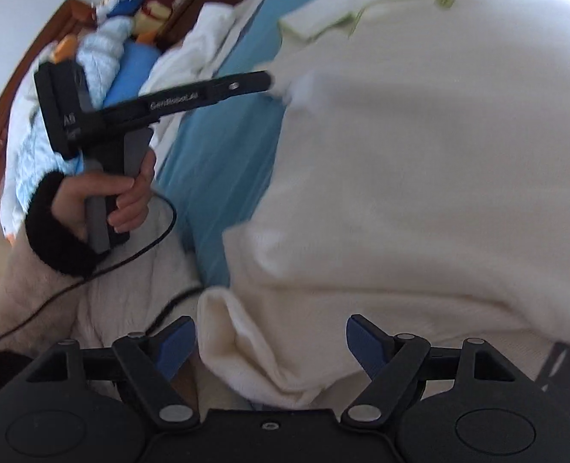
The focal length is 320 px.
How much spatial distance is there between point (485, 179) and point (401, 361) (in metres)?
0.121

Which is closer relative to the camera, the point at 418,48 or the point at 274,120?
the point at 418,48

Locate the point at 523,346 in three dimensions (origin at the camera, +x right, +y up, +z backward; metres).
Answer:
(0.110, -0.050, -0.109)

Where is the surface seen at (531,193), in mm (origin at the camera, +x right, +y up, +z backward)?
(127, 21, -127)

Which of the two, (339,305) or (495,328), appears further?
(339,305)

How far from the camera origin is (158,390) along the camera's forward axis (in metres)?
0.059

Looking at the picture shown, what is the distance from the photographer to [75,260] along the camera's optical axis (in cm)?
27.3

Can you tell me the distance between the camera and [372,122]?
0.709ft

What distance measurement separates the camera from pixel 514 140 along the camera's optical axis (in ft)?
0.463

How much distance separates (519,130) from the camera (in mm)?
140

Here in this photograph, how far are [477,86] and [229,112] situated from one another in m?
0.366

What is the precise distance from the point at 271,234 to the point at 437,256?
0.116 meters

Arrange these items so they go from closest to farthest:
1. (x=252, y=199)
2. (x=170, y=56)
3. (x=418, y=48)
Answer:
(x=418, y=48) < (x=252, y=199) < (x=170, y=56)

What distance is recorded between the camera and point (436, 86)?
0.610 ft

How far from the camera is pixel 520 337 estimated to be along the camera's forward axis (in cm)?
11.3

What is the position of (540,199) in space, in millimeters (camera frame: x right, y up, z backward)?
(130, 19, -123)

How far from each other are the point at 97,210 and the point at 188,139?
313 millimetres

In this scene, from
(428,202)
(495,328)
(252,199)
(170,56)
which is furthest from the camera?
(170,56)

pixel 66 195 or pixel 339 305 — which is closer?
pixel 339 305

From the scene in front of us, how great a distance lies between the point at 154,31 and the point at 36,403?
1.549 m

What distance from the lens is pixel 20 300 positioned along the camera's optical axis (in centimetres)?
27.1

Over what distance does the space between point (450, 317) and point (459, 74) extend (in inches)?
6.27

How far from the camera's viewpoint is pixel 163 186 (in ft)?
1.817
